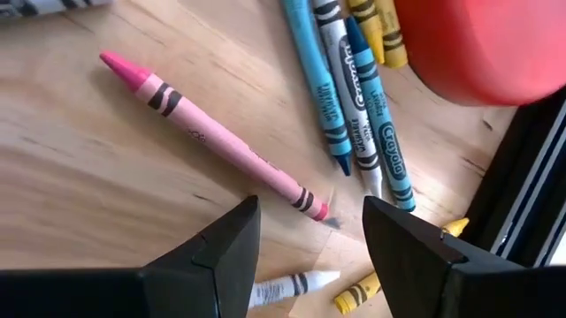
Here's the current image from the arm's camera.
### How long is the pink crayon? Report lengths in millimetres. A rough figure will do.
94

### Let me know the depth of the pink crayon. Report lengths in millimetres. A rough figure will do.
81

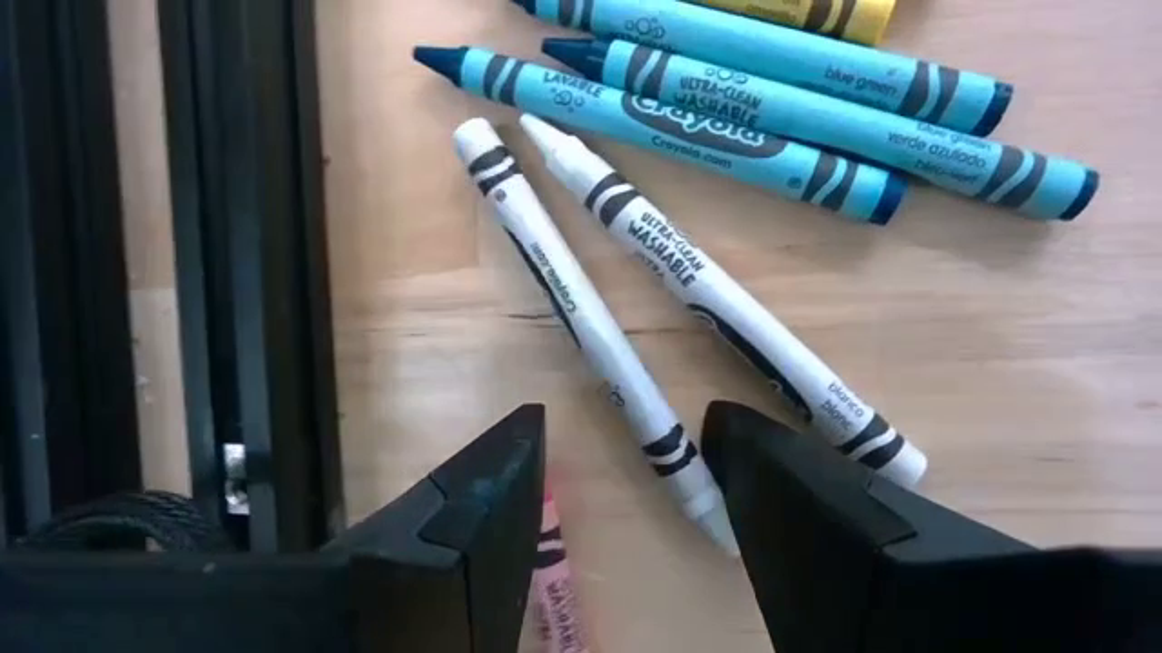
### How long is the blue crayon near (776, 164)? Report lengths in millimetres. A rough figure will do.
89

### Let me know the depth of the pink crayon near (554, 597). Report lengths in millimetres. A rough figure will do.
115

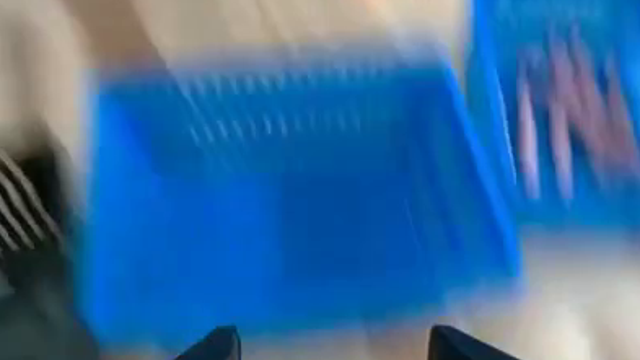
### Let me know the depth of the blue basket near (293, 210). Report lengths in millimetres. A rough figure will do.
253

